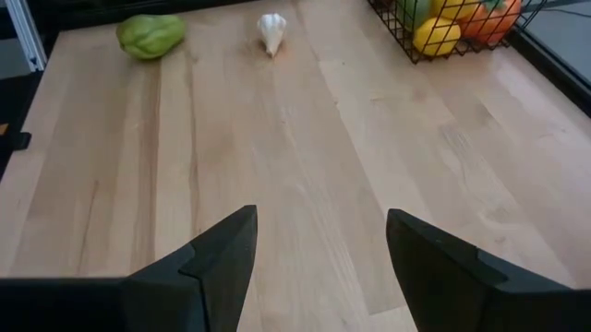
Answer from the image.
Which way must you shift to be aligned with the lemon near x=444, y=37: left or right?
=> right
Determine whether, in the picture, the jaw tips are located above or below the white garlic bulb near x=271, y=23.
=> below
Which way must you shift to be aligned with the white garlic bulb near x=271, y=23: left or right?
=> left
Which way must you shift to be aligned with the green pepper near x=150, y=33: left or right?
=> left
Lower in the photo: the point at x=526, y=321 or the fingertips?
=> the point at x=526, y=321
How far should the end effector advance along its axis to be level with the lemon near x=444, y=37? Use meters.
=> 0.357 meters
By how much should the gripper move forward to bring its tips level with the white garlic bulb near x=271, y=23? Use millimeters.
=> 404 millimeters
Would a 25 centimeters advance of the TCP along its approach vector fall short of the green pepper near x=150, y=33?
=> yes
